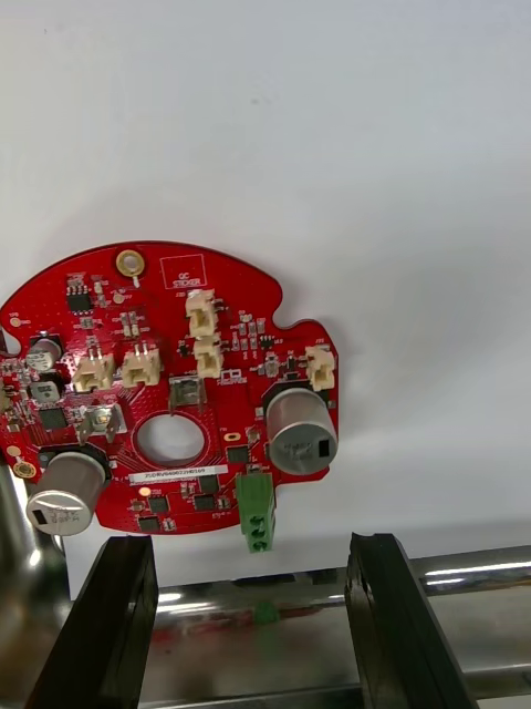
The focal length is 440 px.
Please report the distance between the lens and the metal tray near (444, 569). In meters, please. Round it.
~0.14 meters

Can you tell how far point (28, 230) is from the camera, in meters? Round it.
~0.11 meters

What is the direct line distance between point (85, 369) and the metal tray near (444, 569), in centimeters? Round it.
~13 centimeters

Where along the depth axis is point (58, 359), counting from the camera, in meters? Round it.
~0.10 meters

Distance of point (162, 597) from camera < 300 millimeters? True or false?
True

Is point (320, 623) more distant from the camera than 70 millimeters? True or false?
True

